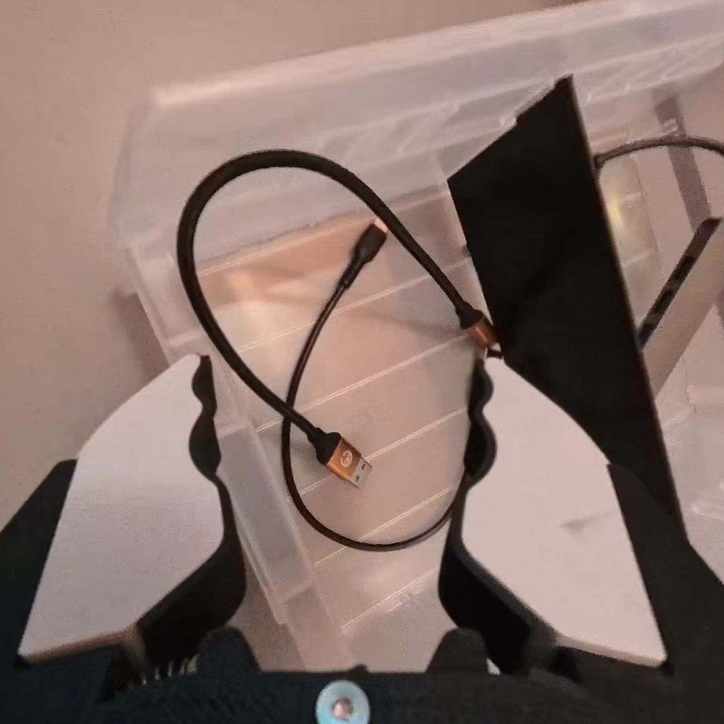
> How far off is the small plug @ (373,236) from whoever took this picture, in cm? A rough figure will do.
21 cm
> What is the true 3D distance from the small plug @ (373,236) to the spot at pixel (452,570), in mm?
165 mm
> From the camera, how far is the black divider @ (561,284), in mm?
193 mm
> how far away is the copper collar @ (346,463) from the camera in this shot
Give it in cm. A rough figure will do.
20 cm
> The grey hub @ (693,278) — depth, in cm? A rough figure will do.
25 cm
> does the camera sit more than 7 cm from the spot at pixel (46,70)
Yep
